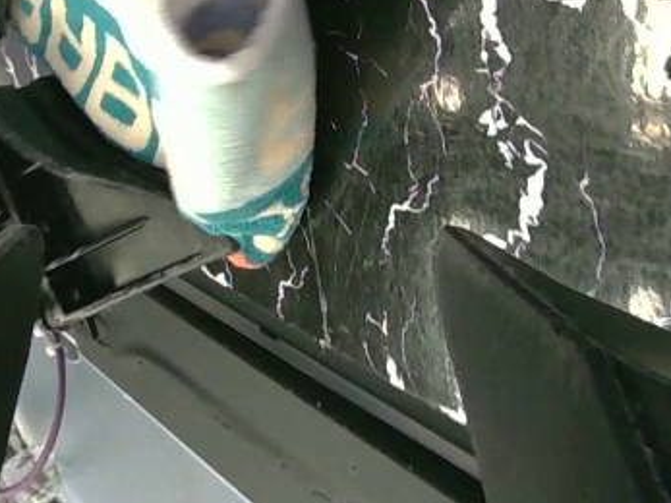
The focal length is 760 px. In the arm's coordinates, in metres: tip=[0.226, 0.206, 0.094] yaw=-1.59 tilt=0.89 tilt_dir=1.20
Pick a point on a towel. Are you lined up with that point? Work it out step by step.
Towel: pixel (157, 43)
Where the gripper would land if it went straight down: (482, 94)
Gap right in the image ≈ -0.068 m
Gap up in the image ≈ 0.006 m
Image right, in the arm's axes = (cos(yaw), sin(yaw)) = (cos(-1.59), sin(-1.59)) = (-0.019, -1.000)
Image up, in the arm's axes = (-sin(yaw), cos(yaw)) = (1.000, -0.019)
Move = gap right × image right + gap up × image up = -0.068 × (-0.019, -1.000) + 0.006 × (1.000, -0.019) = (0.007, 0.068) m
New position = tip + move = (0.226, 0.206) + (0.007, 0.068) = (0.233, 0.274) m
Length of the move = √(0.007² + 0.068²) = 0.068 m
Lined up (within 0.02 m)? 0.068 ≥ 0.02, so no
